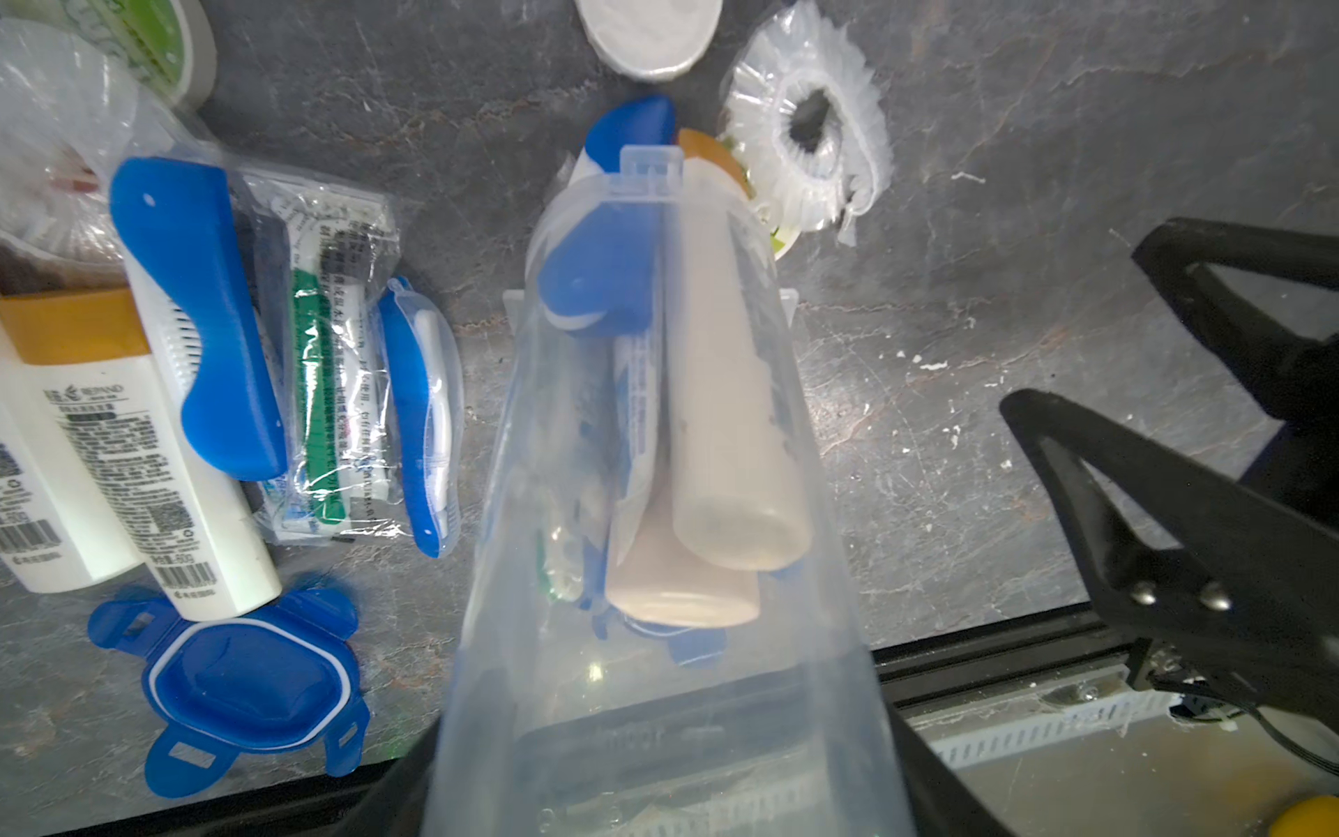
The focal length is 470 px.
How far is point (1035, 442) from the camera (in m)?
0.147
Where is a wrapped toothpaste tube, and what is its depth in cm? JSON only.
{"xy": [334, 406], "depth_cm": 16.3}
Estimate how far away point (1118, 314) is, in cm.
22.3
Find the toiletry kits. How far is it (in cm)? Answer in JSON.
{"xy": [239, 406], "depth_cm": 15.6}
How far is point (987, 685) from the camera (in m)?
0.321
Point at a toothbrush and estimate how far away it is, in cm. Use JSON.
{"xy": [425, 414], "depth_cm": 17.8}
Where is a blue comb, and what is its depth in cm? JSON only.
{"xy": [203, 319], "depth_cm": 14.3}
